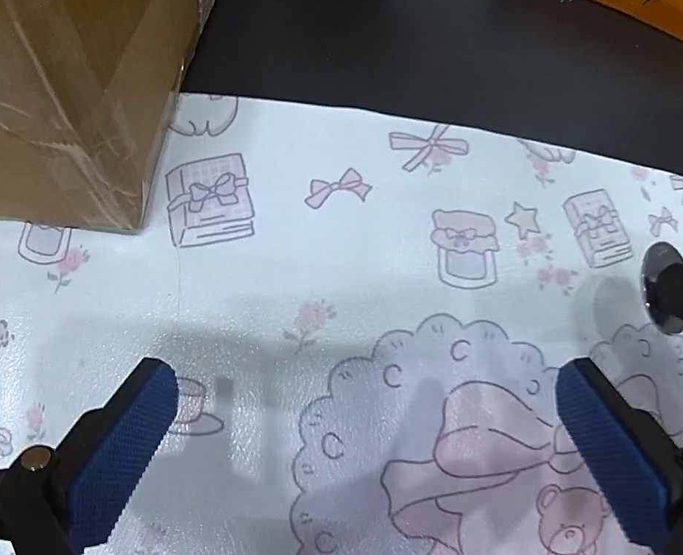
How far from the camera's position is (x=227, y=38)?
0.717 feet

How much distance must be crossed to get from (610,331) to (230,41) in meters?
0.249

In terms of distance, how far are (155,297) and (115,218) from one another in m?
0.035

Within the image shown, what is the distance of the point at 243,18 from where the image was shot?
8.86 inches

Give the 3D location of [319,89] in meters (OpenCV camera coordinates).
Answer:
(-0.012, -0.094, 0.214)

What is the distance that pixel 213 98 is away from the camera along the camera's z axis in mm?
204

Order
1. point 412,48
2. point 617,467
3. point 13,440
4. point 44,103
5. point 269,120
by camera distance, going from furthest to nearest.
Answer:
point 412,48, point 269,120, point 13,440, point 44,103, point 617,467

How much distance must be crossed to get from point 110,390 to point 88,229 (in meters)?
0.070

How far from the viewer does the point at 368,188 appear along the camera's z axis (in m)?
0.198

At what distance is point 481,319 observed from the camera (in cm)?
18.5

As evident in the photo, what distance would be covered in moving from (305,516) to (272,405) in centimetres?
4.4

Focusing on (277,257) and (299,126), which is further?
(299,126)

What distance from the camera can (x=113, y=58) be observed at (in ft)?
0.379

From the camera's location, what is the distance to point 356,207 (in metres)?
0.194

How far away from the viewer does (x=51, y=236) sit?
0.564ft

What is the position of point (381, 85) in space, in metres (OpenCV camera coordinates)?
(0.020, -0.100, 0.220)

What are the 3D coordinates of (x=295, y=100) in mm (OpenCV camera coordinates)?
(-23, -86, 210)

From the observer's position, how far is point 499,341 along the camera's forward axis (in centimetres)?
18.3

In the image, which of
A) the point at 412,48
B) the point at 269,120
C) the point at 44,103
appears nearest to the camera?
the point at 44,103

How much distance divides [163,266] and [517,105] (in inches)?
7.96

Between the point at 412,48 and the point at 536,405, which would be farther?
the point at 412,48

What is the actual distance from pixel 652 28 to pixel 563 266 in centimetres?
29.7

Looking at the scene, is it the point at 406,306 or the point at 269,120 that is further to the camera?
the point at 269,120
